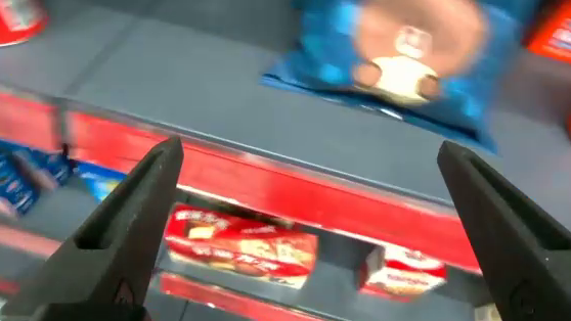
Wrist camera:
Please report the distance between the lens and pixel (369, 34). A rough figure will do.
23 cm.

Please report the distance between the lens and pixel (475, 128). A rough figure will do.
26 cm.

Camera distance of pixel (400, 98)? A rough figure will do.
25 cm.

